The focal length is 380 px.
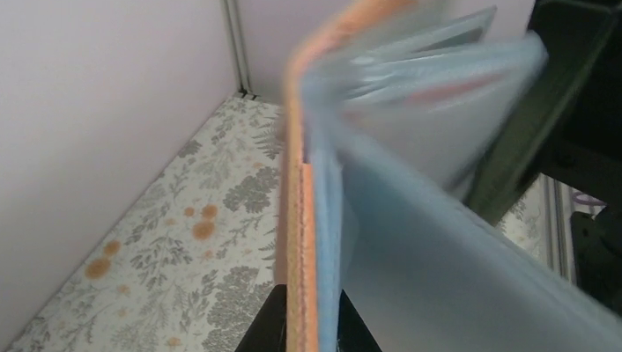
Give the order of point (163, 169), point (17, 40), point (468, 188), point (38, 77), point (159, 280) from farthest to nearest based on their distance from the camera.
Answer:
point (163, 169), point (159, 280), point (38, 77), point (17, 40), point (468, 188)

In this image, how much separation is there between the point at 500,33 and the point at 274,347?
786 millimetres

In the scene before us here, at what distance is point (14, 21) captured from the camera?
1.456ft

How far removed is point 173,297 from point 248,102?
0.503 m

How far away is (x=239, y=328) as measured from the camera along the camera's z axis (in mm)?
550

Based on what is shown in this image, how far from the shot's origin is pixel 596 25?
10.9 cm

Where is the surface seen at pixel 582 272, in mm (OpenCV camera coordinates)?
(409, 145, 581)

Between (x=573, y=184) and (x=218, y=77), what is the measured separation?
83.2 cm

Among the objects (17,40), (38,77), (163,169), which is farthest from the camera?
(163,169)

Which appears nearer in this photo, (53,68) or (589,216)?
(53,68)

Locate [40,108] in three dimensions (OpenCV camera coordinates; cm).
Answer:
(-36.7, -9.1, 50.2)

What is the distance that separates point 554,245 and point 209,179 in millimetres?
620

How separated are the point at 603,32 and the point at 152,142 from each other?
735mm

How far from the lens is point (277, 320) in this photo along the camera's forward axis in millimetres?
71

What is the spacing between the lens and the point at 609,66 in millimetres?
119

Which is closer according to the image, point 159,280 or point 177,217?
point 159,280

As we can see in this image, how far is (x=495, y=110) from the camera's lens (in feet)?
0.345

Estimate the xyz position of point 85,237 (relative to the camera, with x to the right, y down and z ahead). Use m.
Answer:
(-0.379, 0.103, 0.630)

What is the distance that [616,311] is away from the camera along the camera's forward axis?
1.772 feet

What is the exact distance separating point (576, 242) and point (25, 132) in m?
0.831

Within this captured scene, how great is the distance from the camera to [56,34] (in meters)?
0.497

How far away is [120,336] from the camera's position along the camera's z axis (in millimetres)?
546

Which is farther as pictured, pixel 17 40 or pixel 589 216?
pixel 589 216
